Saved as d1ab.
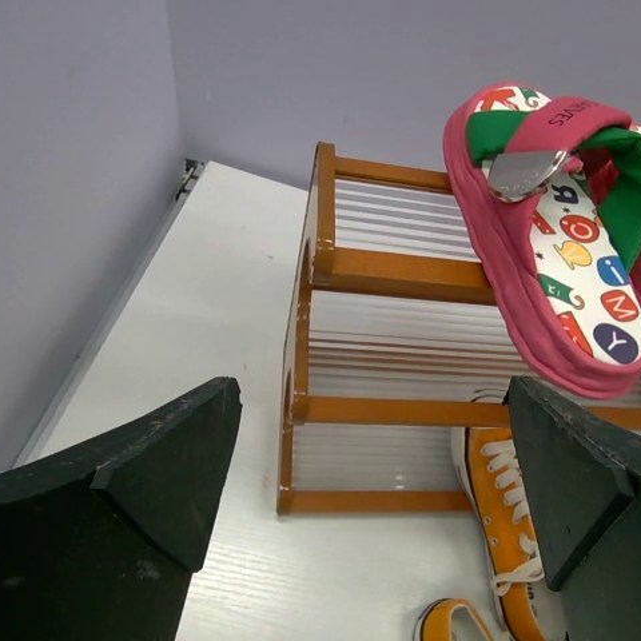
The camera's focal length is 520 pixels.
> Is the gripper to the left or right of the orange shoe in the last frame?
Left.
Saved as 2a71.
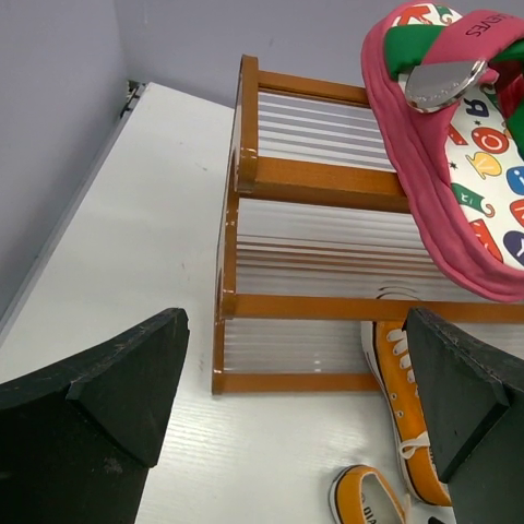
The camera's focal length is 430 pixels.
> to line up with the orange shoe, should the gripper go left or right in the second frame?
Right.
